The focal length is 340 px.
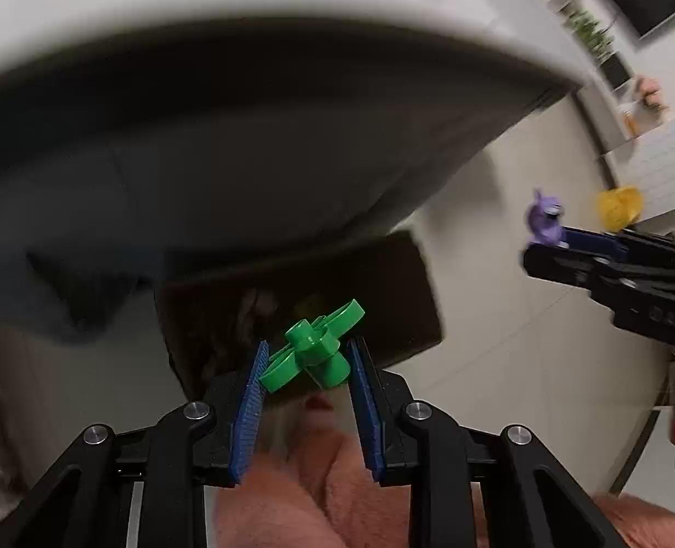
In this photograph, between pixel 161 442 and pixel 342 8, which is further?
pixel 342 8

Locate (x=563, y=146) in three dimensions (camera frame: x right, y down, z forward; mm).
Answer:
(1353, -736, 1564)

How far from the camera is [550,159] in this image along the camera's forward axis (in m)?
1.438

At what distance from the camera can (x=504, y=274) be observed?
1.119 metres

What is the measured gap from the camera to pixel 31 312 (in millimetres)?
271

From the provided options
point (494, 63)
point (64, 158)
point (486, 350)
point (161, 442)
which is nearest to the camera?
point (161, 442)

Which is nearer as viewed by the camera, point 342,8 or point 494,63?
point 342,8

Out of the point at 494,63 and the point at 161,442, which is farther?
the point at 494,63

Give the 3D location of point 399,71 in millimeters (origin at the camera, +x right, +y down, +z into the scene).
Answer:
(38, -114, 165)

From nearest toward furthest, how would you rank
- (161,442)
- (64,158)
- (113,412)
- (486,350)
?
1. (161,442)
2. (64,158)
3. (113,412)
4. (486,350)

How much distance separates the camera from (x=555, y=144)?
4.983 ft

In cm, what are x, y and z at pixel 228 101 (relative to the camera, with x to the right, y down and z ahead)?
(-5.4, -8.8, 14.9)

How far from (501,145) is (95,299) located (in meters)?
1.509

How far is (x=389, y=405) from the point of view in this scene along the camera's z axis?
0.083 m

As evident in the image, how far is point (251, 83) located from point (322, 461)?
0.642 meters

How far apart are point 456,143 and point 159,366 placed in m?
0.729

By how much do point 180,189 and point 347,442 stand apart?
597 mm

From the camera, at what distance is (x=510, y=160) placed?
49.95 inches

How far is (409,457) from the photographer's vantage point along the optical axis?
6.7 centimetres

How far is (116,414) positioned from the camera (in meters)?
0.611

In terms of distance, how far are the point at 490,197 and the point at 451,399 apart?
2.428 feet

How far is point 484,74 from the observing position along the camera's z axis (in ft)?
0.610

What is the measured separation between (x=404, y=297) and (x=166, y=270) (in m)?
0.416
